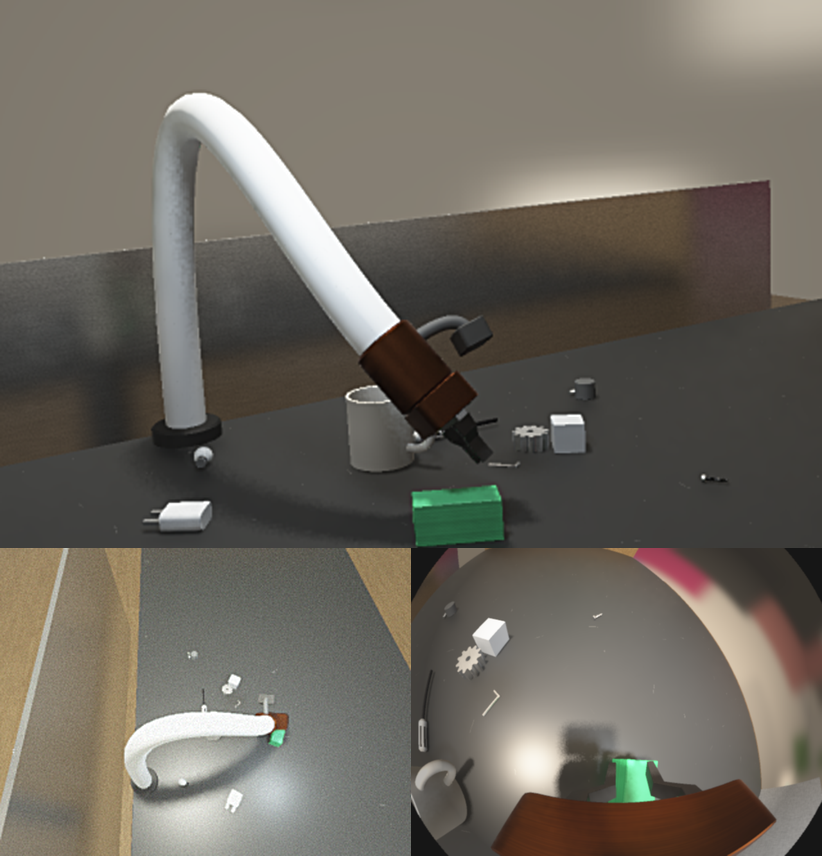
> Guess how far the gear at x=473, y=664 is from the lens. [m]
0.103m.
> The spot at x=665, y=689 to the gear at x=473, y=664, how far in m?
0.287m.
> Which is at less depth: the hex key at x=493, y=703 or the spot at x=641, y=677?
The hex key at x=493, y=703.
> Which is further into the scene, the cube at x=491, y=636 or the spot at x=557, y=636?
The spot at x=557, y=636.
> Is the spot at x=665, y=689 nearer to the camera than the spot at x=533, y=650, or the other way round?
The spot at x=533, y=650.
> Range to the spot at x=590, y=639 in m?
0.206m.
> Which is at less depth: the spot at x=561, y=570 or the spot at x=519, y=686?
The spot at x=519, y=686.
